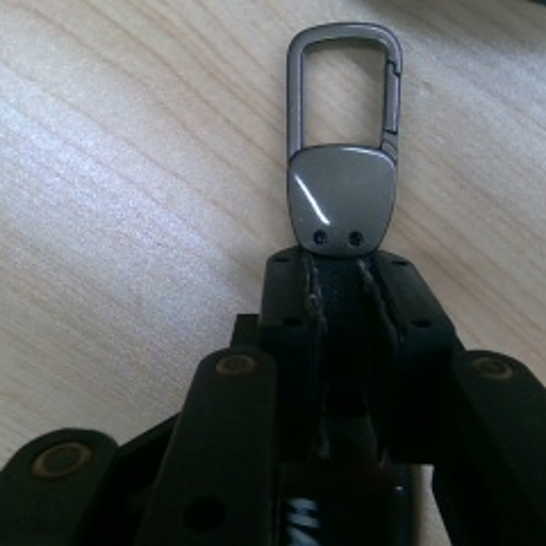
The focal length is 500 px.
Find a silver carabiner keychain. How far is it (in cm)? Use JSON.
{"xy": [340, 187], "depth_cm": 8.1}
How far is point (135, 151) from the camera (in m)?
0.10
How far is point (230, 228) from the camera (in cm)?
10.4
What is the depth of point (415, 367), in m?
0.07
